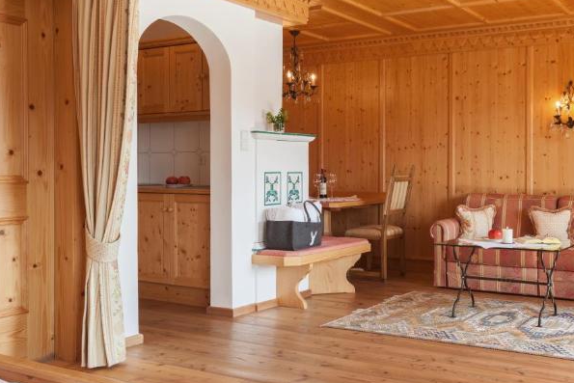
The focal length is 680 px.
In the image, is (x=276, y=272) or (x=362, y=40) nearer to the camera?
(x=276, y=272)

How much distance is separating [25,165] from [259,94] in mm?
2314

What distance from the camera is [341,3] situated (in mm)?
6719

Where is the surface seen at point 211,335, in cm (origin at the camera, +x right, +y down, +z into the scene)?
(-55, 106, 511)

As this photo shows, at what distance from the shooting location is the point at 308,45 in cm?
901

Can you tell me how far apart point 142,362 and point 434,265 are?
11.6 ft

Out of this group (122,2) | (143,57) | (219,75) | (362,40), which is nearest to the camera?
(122,2)

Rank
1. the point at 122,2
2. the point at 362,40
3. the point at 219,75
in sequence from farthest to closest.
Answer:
the point at 362,40 → the point at 219,75 → the point at 122,2

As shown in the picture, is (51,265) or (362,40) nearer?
(51,265)

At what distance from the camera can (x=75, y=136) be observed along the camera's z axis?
4.34m

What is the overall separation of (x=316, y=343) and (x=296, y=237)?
52.2 inches

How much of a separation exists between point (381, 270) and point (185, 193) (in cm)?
254

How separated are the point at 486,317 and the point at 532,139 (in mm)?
2794

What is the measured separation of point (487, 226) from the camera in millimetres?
7031

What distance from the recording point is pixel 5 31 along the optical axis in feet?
13.6

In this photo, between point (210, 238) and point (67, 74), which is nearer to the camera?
point (67, 74)

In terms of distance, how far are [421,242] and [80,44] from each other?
5173 millimetres

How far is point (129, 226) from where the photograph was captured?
4.84 meters

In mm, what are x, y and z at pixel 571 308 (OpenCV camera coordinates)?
(2515, 1035, 5776)

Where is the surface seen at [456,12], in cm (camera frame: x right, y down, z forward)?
(178, -189, 695)

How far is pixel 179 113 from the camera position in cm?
670

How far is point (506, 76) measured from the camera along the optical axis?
7571 mm

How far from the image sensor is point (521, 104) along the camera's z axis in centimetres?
747
